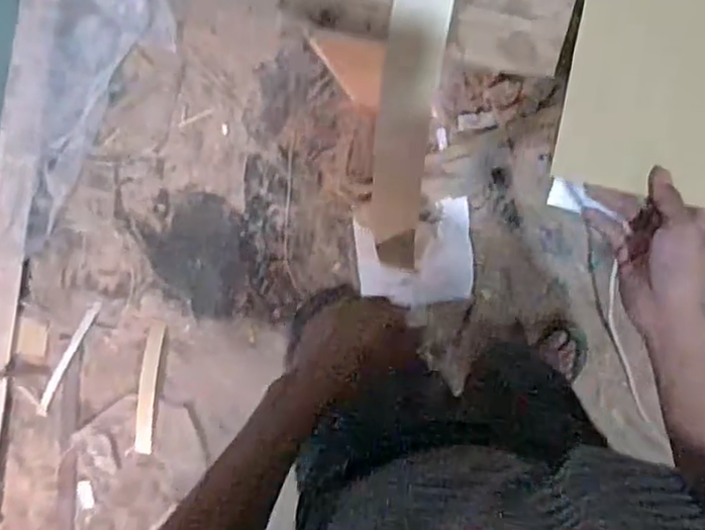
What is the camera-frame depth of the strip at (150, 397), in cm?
152.1
